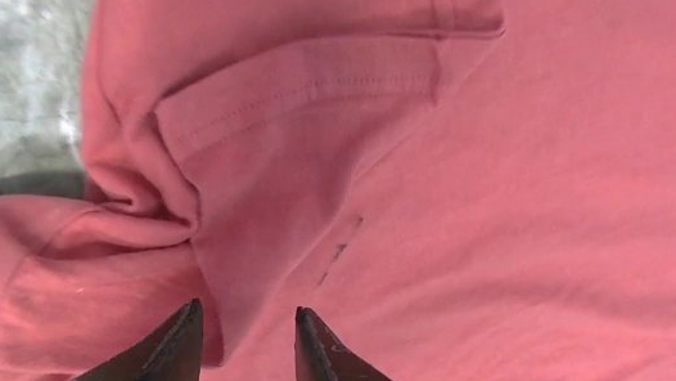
By how much, and which way, is the pink cloth at (323, 130) off to the side of the gripper? Answer in inches. Answer in a sentence. -> The lateral offset of the pink cloth at (323, 130) from the gripper fingertips is 1.0 inches right.
how far ahead of the gripper tips is the pink cloth at (323, 130) along its axis
Answer in inches. Answer in a sentence. -> The approach-axis offset between the TCP and the pink cloth at (323, 130) is 2.5 inches.
